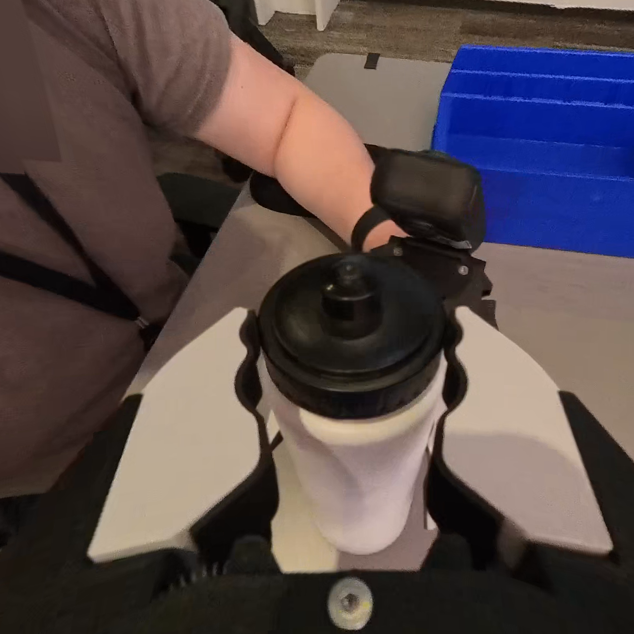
Relative to the camera, the spot at pixel 382,437 sits at a depth of 127 millimeters.
Of the two, the spot at pixel 347,99 and the spot at pixel 332,223, the farther is the spot at pixel 347,99.
The distance between the lens and the spot at pixel 205,390 is 94 millimeters.
The spot at pixel 326,377 appears at a camera distance of 116 millimeters.
The distance between the lens and the spot at pixel 3,486 is 395 millimeters.
The spot at pixel 573,496 appears at a camera distance of 62 millimeters.
